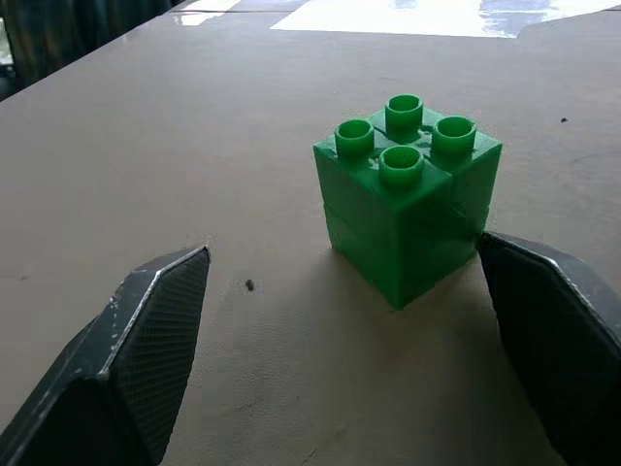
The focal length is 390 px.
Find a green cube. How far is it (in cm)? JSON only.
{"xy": [408, 172], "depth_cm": 8.4}
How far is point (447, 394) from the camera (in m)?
0.086
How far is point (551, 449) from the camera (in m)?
0.072
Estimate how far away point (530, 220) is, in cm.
12.3
